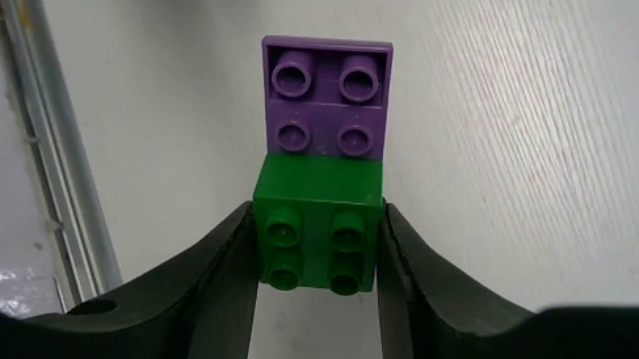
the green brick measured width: 30mm
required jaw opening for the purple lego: 31mm
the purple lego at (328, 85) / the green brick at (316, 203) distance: 30mm
